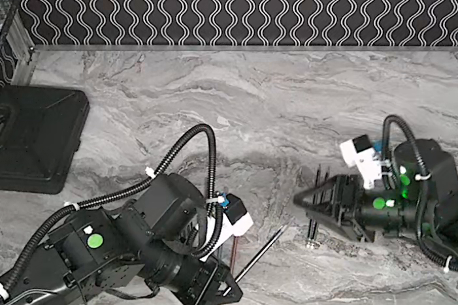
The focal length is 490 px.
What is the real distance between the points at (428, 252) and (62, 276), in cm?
41.5
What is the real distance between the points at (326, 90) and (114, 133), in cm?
49.9
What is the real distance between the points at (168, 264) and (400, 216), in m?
0.31
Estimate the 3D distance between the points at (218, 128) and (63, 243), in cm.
60.2
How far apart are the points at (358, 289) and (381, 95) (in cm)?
46.2
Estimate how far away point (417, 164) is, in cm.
56.7
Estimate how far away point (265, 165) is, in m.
1.02
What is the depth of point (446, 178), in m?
0.58
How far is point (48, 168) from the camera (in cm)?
94.5
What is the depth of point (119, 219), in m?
0.56
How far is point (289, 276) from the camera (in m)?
0.88
